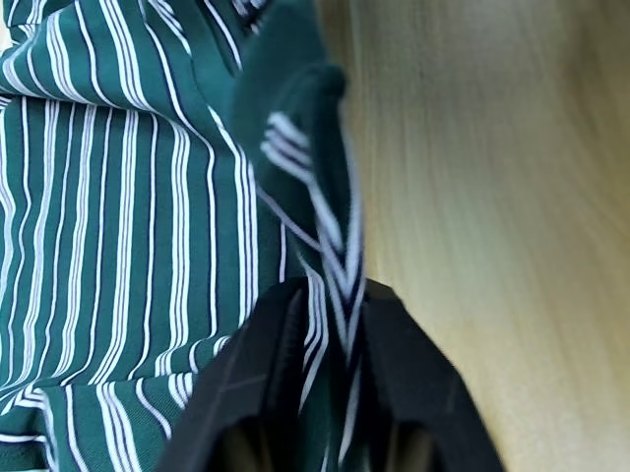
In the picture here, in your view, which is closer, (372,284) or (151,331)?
(372,284)

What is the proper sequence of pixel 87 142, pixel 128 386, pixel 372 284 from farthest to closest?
pixel 87 142, pixel 128 386, pixel 372 284

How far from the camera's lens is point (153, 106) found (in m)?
0.134

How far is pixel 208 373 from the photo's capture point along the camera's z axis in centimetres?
6.0

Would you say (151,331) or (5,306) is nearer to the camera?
(151,331)

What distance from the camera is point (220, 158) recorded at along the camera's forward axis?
12.5 cm

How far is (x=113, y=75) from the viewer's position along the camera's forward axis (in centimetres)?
14.0

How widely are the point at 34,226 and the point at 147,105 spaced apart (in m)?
0.102

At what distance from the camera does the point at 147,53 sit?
138 millimetres

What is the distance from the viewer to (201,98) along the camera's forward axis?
0.128m

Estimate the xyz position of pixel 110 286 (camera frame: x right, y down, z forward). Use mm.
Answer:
(-99, 15, 143)

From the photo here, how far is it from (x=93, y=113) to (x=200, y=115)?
74 mm

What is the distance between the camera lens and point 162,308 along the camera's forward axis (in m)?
0.125

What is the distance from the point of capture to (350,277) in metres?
0.076

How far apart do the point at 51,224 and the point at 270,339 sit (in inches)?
6.62

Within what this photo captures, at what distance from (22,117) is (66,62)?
0.060 metres

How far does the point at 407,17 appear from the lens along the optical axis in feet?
0.419

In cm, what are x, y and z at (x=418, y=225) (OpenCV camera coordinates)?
(3.7, -1.1, 11.2)

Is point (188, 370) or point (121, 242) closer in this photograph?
point (188, 370)

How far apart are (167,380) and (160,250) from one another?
0.055m

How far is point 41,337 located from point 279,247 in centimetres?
14.5

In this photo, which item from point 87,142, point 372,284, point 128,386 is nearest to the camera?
point 372,284

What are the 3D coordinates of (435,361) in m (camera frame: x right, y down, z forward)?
(0.024, 0.021, 0.061)
